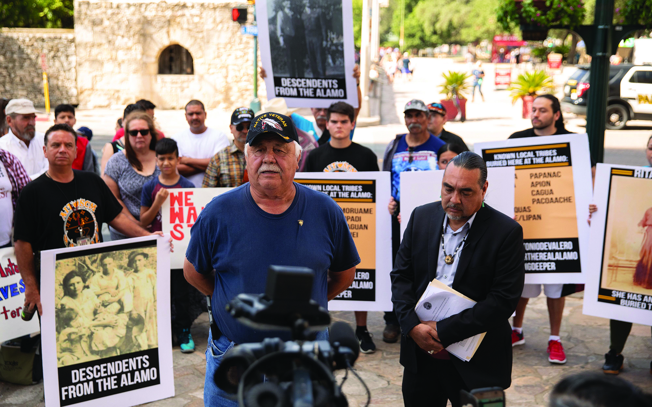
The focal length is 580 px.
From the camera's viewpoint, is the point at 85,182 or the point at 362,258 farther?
the point at 362,258

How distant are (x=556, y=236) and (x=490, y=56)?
7152 centimetres

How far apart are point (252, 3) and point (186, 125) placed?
596 centimetres

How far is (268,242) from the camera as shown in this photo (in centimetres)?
258

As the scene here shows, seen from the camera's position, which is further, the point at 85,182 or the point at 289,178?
the point at 85,182

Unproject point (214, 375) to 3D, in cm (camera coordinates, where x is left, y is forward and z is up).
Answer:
(30, 156, -46)

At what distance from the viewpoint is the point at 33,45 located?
2617 cm

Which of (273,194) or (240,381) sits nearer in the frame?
(240,381)

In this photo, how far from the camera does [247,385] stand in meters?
1.39

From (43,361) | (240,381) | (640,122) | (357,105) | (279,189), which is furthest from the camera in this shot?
(640,122)

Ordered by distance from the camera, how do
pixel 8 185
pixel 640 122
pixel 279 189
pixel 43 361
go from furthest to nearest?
pixel 640 122 > pixel 8 185 > pixel 43 361 > pixel 279 189

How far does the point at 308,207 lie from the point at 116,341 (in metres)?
2.36

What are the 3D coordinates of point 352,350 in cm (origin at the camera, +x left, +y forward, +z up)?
(-7, 162, -41)

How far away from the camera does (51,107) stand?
88.0 ft

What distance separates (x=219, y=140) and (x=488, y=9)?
6445 cm

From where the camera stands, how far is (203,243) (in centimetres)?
272

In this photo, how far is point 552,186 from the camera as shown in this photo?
5078 mm

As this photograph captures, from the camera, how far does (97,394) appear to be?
164 inches

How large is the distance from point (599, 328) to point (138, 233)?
4.68 m

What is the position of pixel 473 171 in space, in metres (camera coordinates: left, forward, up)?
(-0.81, 3.23, 0.18)

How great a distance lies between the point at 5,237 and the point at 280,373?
4.21 meters

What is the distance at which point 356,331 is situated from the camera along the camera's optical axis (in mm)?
5684

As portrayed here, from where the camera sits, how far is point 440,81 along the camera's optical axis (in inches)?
1574
